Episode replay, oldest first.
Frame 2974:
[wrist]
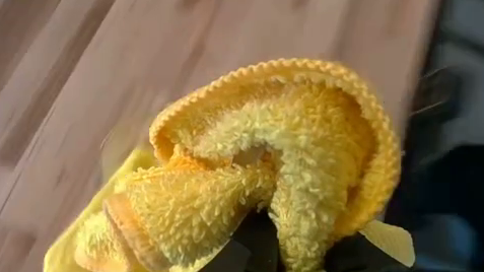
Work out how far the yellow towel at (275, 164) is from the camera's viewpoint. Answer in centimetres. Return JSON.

{"result_cm": 8.2}

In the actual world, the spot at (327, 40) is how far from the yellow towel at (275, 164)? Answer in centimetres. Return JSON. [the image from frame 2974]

{"result_cm": 30.4}

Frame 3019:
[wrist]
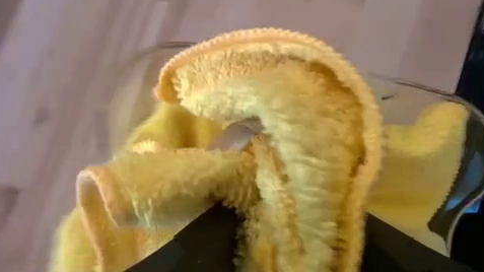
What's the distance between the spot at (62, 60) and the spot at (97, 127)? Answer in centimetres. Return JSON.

{"result_cm": 5.0}

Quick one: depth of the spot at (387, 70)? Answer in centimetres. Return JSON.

{"result_cm": 24.9}

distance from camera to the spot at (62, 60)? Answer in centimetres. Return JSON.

{"result_cm": 22.5}

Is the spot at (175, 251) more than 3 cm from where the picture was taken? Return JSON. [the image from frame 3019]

{"result": true}

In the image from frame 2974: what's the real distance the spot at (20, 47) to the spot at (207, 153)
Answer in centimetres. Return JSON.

{"result_cm": 30.1}

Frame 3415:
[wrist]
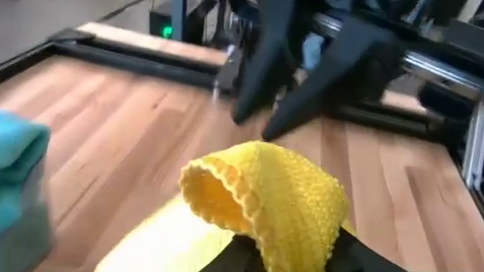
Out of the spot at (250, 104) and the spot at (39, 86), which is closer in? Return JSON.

{"result": "spot at (250, 104)"}

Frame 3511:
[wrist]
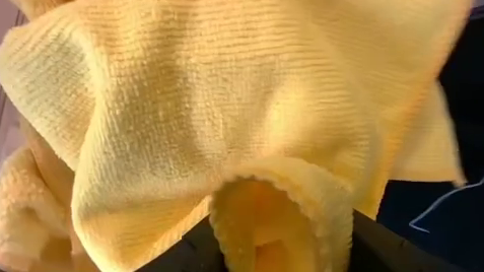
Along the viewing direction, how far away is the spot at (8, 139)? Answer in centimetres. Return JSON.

{"result_cm": 19.5}

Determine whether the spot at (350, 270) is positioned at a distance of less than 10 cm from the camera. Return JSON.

{"result": true}

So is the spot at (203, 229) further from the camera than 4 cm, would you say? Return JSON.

{"result": true}

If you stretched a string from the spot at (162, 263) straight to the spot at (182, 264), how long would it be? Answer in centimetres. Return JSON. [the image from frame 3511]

{"result_cm": 0.4}

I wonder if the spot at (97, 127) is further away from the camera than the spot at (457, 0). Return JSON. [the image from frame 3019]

{"result": false}

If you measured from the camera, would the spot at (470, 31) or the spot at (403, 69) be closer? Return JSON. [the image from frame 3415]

{"result": "spot at (470, 31)"}

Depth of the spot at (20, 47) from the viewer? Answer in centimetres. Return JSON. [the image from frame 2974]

{"result_cm": 31.2}

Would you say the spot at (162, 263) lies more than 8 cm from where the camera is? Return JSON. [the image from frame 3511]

{"result": false}

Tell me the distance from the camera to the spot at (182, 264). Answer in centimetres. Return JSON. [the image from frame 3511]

{"result_cm": 6.3}

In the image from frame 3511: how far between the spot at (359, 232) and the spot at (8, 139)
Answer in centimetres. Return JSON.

{"result_cm": 20.2}

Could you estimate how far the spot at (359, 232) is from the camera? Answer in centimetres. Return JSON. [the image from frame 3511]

{"result_cm": 7.7}

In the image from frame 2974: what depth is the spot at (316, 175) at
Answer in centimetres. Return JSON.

{"result_cm": 7.5}

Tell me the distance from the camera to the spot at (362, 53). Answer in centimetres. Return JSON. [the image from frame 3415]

{"result_cm": 16.5}

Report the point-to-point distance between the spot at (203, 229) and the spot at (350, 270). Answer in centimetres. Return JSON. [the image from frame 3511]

{"result_cm": 3.8}

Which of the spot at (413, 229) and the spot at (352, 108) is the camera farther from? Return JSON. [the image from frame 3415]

{"result": "spot at (352, 108)"}

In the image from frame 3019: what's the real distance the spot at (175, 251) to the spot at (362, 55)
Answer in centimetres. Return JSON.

{"result_cm": 22.5}

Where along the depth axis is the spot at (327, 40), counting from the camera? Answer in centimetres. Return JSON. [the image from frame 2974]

{"result_cm": 35.3}

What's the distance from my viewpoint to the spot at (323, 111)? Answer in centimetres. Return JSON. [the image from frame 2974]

{"result_cm": 8.0}

